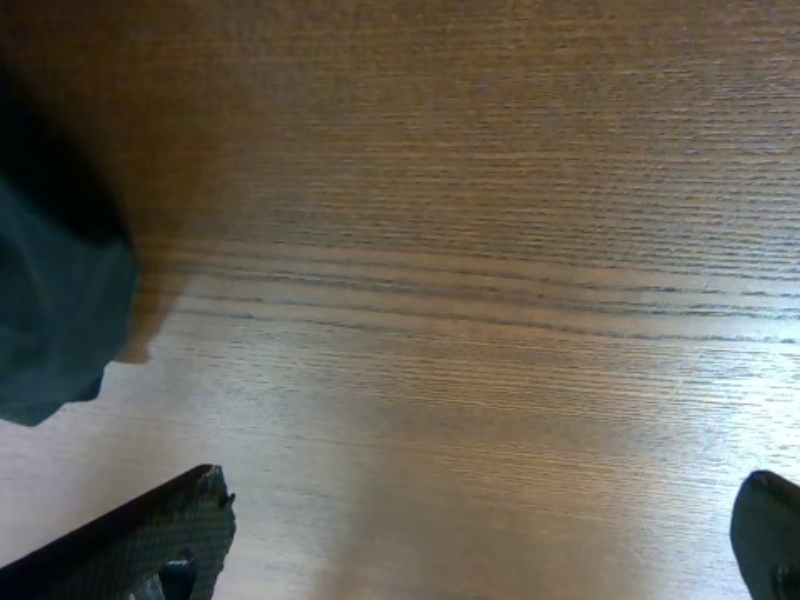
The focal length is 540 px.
Question: The gripper needs to line up with the black garment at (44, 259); what side-to-side move does that take?
Answer: 16.1 centimeters left

Question: Depth estimate for the black garment, please.
Answer: approx. 19.6 centimeters

